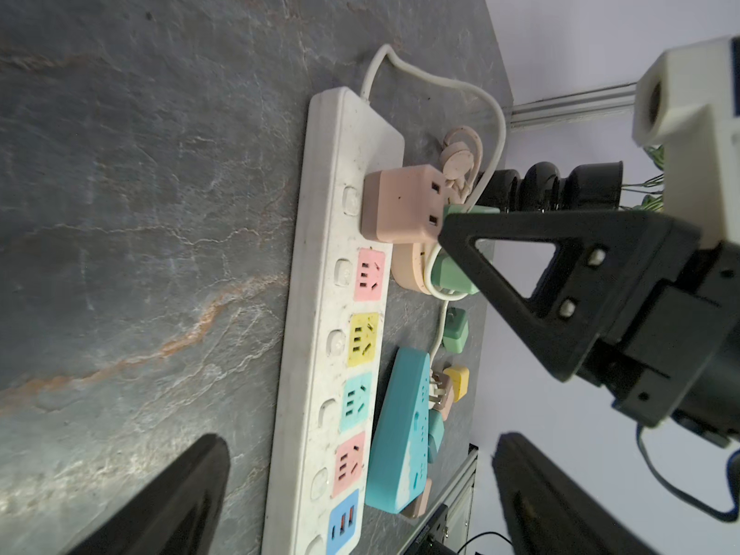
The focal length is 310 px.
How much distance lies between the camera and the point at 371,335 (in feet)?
0.740

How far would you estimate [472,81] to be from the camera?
1.430 ft

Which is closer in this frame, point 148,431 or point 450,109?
point 148,431

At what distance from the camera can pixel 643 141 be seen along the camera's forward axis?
0.158 meters

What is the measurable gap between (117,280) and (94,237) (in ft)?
0.056

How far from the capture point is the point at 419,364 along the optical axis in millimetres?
306

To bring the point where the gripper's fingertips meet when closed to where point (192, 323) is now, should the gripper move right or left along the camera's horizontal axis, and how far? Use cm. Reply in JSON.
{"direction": "left", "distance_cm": 8.1}

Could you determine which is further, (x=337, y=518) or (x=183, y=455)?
(x=337, y=518)

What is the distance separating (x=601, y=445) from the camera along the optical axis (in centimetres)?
62.2

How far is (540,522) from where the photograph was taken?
71 mm

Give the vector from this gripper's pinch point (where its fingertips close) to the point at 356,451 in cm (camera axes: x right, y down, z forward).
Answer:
(-0.6, 6.7, 12.9)

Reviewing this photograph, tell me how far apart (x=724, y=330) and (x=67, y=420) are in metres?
0.223

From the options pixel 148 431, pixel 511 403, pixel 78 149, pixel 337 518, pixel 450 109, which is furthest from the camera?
pixel 511 403

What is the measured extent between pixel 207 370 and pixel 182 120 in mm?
112

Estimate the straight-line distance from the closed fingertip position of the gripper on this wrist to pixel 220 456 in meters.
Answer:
0.043

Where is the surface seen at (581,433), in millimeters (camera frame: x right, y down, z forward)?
(414, 286, 636)

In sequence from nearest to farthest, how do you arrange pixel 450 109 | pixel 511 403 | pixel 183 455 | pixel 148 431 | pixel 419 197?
pixel 183 455
pixel 148 431
pixel 419 197
pixel 450 109
pixel 511 403

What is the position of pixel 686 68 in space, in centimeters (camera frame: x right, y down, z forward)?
(13.0, -8.1, 13.3)

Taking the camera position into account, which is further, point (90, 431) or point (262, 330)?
point (262, 330)

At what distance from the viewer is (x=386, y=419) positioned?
282 mm

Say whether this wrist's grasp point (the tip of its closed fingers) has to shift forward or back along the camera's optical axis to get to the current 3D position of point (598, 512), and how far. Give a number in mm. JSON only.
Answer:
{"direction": "back", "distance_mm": 33}

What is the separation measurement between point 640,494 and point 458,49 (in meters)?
0.771

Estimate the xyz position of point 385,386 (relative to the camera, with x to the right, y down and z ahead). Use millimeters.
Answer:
(14, 102, 315)

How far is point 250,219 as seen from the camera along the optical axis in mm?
167

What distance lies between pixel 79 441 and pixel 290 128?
16.9 cm

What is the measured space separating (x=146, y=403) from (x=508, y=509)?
0.472ft

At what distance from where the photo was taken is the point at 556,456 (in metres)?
0.658
